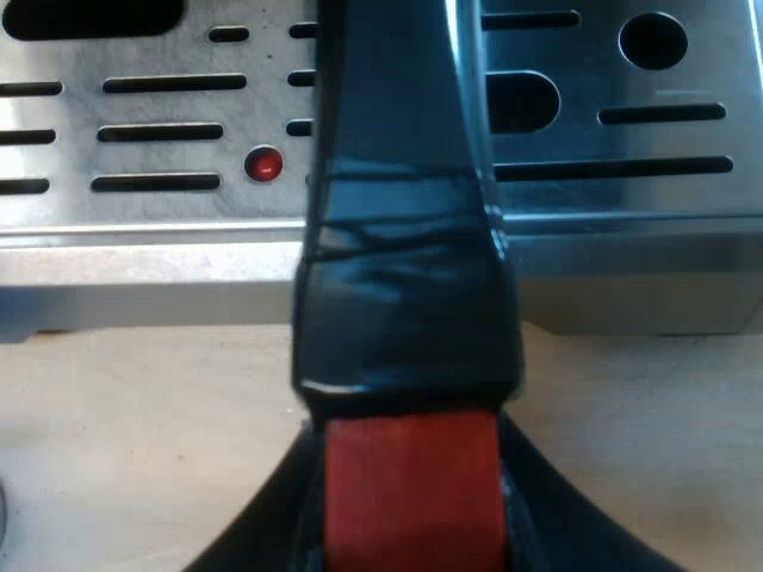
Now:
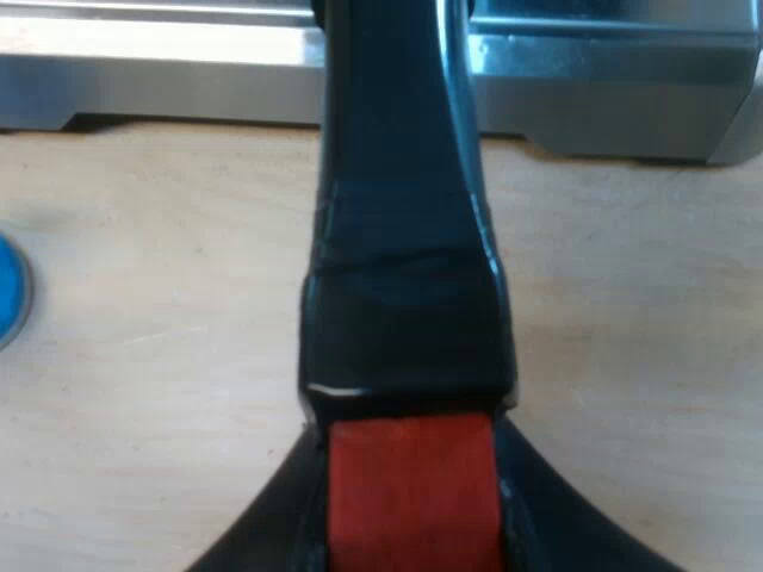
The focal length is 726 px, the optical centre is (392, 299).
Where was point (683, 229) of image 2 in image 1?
[716, 402]
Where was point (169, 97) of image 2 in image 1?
[136, 311]
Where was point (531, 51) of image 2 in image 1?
[528, 250]
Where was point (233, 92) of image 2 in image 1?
[204, 303]
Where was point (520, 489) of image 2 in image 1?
on the gripper
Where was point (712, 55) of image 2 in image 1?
[735, 242]
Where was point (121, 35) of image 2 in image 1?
[76, 258]
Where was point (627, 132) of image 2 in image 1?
[645, 316]
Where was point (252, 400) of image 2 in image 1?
out of view
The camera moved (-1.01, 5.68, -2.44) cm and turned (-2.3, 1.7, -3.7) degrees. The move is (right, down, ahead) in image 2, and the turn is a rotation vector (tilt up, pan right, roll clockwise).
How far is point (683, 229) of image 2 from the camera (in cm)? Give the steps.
Same point in image 1: (716, 402)
Lens distortion: small
Corrected for the turn = (716, 402) rotated by (2.3, -1.7, 3.7) degrees = (683, 391)
Disparity in y = 391 - 229 = 162 px
Pixels from centre = 391 - 299 = 92 px
Depth = (focal length * move down - pixels from centre * move ahead) / disparity = (726 * 5.68 - 92 * (-2.44)) / 162 = (4123.68 - (-224.48)) / 162 = 4348.16 / 162 = 26.8 cm
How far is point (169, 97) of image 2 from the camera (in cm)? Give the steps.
Same point in image 1: (136, 311)
Lens distortion: small
Corrected for the turn = (136, 311) rotated by (2.3, -1.7, 3.7) degrees = (112, 264)
Disparity in y = 264 - 97 = 167 px
Pixels from centre = 264 - 299 = -35 px
Depth = (focal length * move down - pixels from centre * move ahead) / disparity = (726 * 5.68 - (-35) * (-2.44)) / 167 = (4123.68 - 85.4) / 167 = 4038.28 / 167 = 24.2 cm
